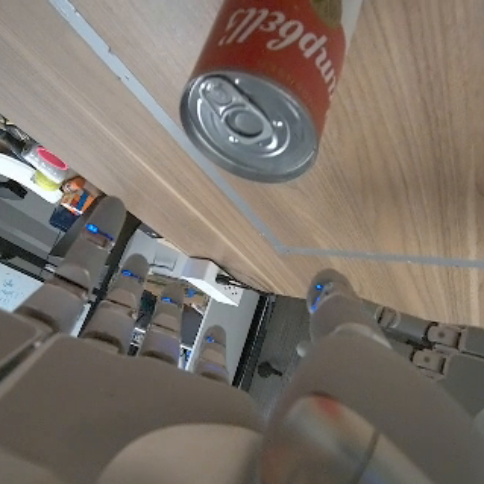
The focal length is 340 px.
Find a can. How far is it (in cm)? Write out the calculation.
Location: (258, 93)
Opposite edges: (198, 57), (330, 97)
Span in the image = √((330 - 198)² + (97 - 57)²) = 138 px
Actual span ≈ 5.9 cm
Distance from the camera = focal length × actual span / span in the image = 340 × 5.9 / 138 = 14.5 cm
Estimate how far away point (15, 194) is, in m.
1.250
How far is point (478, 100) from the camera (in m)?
0.209
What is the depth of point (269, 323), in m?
2.109
